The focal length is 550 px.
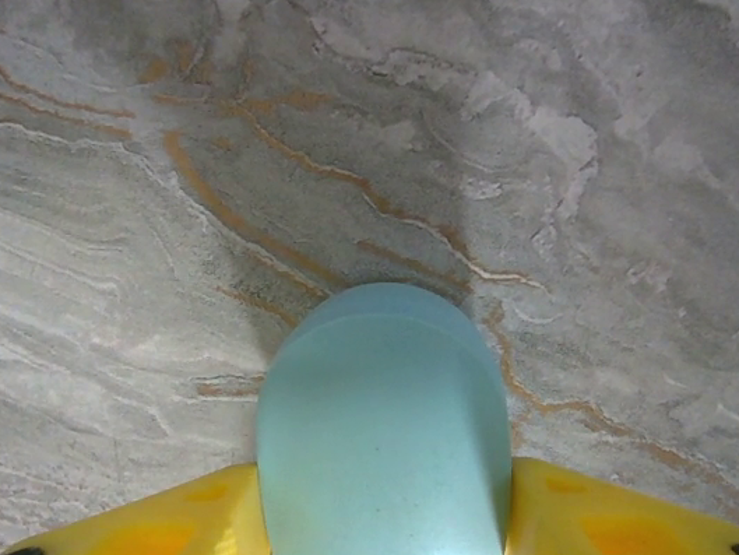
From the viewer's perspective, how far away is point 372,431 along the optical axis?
0.08m

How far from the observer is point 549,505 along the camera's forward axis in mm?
73

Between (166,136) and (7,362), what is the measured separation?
0.06 meters

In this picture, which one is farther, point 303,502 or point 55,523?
point 55,523

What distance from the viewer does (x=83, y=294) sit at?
0.11 m

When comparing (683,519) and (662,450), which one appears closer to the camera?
(683,519)

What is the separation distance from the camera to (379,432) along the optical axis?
0.08 m

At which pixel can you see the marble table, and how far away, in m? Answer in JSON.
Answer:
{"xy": [99, 157], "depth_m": 0.101}

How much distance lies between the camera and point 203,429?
114mm

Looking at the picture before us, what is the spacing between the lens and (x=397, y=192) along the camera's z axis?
9.7cm

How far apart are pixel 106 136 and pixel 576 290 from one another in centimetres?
9.0

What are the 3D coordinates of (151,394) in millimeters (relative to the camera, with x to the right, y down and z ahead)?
(-45, 24, 113)

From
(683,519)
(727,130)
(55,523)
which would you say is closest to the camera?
(683,519)

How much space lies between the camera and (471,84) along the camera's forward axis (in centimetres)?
9.1

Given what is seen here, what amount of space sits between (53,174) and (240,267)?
0.127ft

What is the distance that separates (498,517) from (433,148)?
62 mm

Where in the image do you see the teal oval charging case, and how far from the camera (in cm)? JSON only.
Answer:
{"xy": [386, 457], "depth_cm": 8.1}

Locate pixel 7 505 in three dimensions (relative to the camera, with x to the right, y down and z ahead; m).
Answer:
(-0.083, 0.052, 0.125)

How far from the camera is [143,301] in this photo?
0.11 metres
